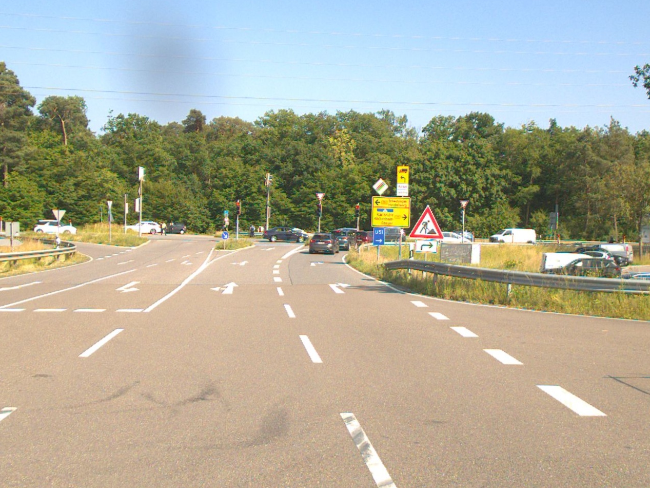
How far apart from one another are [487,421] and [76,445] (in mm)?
3338

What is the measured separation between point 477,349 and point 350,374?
9.77 feet

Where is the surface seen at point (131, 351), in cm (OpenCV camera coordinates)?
(-257, 135, 1094)

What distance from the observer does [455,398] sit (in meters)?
8.01

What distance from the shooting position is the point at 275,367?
980 cm

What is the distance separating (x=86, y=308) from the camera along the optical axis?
17.3 m

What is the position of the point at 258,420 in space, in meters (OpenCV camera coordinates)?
(-0.56, 1.41, 6.93)

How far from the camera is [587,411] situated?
7.53 m

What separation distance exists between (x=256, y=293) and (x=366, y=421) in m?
15.8

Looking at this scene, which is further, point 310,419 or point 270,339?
point 270,339

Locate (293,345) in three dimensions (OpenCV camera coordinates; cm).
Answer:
(-44, 138, 1175)

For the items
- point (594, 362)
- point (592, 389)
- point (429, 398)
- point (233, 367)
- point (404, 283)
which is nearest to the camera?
point (429, 398)

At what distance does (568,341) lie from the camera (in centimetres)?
1259

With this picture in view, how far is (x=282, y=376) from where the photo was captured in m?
9.03

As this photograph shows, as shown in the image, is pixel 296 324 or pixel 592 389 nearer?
pixel 592 389

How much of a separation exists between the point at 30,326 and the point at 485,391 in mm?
8378

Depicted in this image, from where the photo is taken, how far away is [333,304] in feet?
61.5

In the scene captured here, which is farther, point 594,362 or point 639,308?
point 639,308

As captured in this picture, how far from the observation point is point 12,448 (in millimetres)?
5935

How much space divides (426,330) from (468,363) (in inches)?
140

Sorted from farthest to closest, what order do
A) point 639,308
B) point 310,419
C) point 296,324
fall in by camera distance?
1. point 639,308
2. point 296,324
3. point 310,419

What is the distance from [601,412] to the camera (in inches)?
295

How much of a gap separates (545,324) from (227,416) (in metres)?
9.41
